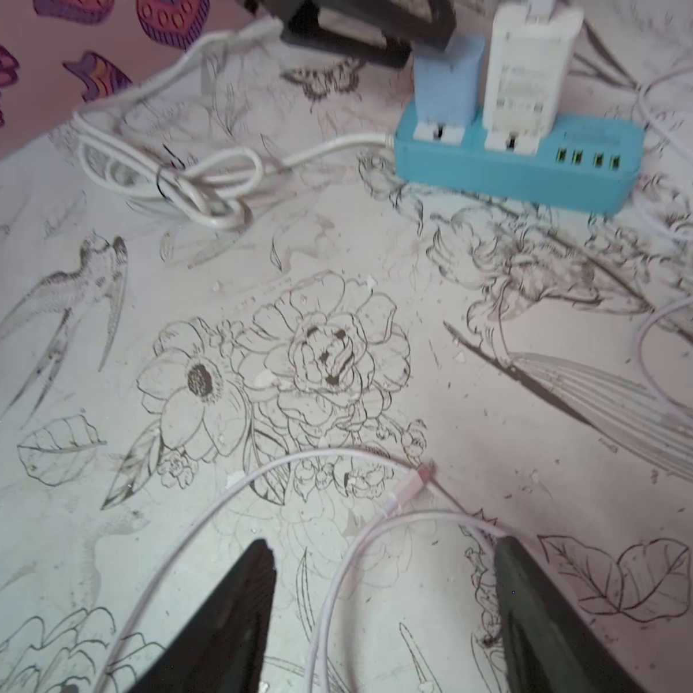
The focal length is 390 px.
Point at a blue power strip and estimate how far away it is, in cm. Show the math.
Pixel: (582, 169)
Edge pixels: (395, 136), (639, 171)
Size in pixels = √((639 − 395)² + (171 − 136)²) = 246 px
Real size ≈ 15.6 cm
Distance = focal length × real size ÷ size in pixels = 390 × 15.6 ÷ 246 = 24.7 cm
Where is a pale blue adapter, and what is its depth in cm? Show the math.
Pixel: (447, 70)
Edge pixels: (414, 75), (479, 83)
Size in pixels = √((479 − 414)² + (83 − 75)²) = 65 px
Real size ≈ 4.2 cm
Distance = focal length × real size ÷ size in pixels = 390 × 4.2 ÷ 65 = 25.2 cm
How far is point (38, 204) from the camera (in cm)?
33.6
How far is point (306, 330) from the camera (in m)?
0.252
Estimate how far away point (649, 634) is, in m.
0.168
